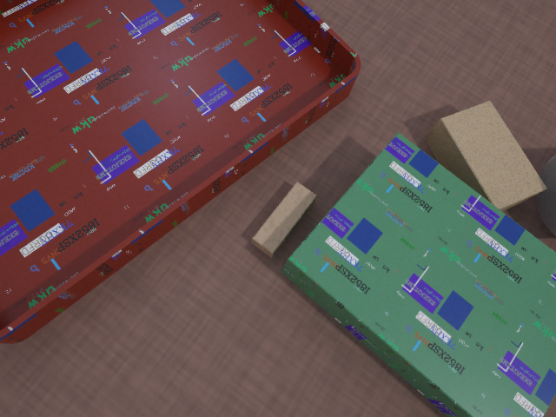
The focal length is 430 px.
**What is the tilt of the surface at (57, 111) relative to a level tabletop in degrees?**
0°

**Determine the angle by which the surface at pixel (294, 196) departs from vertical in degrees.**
90°

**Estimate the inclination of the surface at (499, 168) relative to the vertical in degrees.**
90°

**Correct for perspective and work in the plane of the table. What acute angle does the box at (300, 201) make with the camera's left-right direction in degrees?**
54°

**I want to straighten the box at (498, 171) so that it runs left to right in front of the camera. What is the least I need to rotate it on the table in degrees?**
67°

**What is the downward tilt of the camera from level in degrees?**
70°

